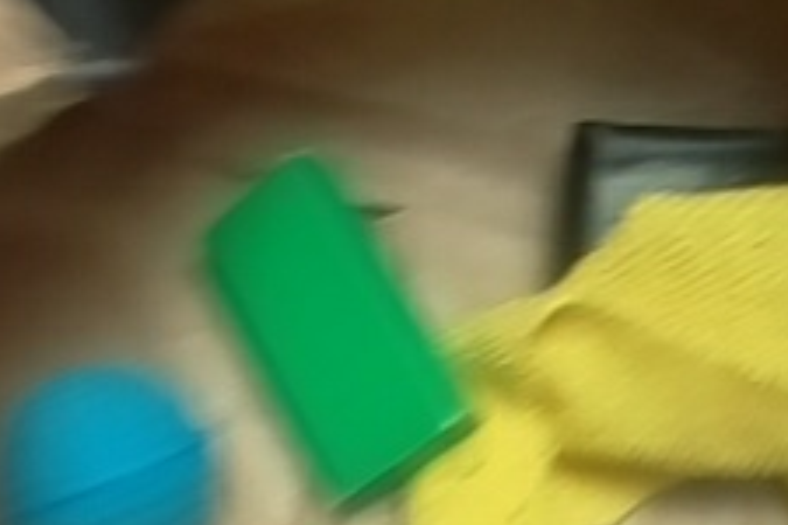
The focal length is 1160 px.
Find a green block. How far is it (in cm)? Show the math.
Pixel: (365, 390)
Edges: (260, 370), (400, 291)
Apparent size = √((400 − 260)² + (370 − 291)²) = 161 px
Actual size ≈ 3.0 cm
Depth = focal length × actual size ÷ apparent size = 1160 × 3.0 ÷ 161 = 21.6 cm
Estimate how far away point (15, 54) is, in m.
0.151
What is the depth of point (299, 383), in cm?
21.5
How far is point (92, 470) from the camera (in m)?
0.206
